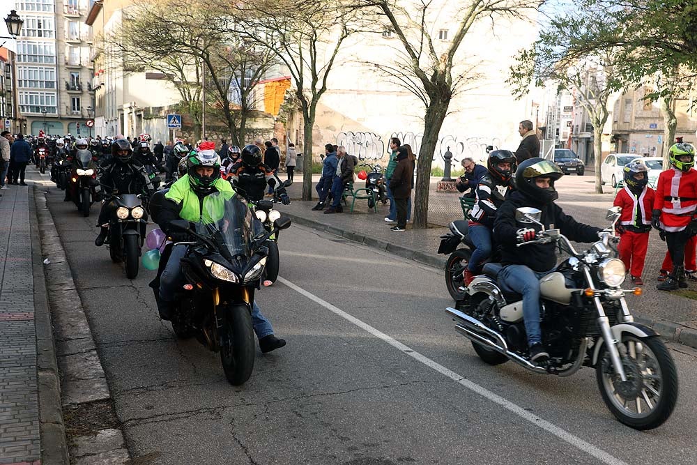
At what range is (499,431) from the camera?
14.4 ft

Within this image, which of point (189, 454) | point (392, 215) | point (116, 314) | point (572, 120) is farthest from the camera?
point (572, 120)

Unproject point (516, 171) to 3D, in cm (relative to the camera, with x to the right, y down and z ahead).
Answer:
(127, -46, 532)

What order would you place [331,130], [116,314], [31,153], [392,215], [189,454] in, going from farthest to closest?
1. [331,130]
2. [31,153]
3. [392,215]
4. [116,314]
5. [189,454]

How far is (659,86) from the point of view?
1138 cm

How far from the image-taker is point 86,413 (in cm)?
470

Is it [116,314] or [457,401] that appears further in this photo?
[116,314]

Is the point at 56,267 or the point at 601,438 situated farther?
the point at 56,267

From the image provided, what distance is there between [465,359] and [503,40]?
1479 inches

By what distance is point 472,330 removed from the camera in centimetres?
561

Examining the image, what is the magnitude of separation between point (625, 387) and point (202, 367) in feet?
10.3

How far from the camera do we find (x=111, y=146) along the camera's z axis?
35.3 ft

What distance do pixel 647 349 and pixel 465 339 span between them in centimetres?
241

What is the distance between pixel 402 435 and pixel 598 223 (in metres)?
12.7

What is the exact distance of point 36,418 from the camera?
412 centimetres

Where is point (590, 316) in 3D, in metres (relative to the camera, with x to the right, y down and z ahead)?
(1.58, 0.55, 4.59)

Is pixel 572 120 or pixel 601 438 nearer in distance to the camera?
pixel 601 438

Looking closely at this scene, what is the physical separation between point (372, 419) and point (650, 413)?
171cm

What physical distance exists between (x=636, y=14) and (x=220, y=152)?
2072 centimetres

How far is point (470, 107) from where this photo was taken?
134 ft

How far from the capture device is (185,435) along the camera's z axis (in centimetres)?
430

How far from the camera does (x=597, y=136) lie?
26.9 m

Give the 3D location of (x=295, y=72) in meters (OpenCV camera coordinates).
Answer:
(-2.84, -8.62, 37.97)
